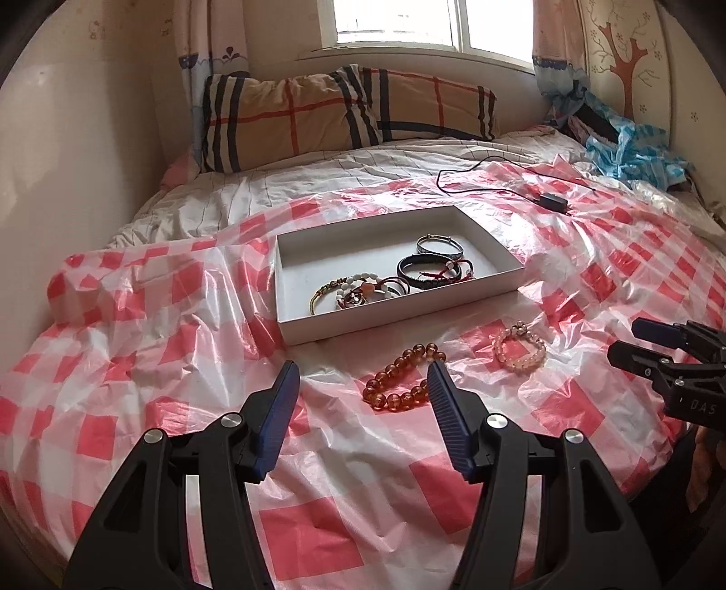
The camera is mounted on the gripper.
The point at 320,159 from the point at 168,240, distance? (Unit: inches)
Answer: 21.8 in
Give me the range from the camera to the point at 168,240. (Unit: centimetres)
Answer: 52.1 cm
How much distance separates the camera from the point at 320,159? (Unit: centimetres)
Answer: 85.1 cm
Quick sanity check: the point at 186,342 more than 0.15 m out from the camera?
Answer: yes
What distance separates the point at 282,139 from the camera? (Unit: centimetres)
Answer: 81.2 cm
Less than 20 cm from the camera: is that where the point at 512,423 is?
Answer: yes
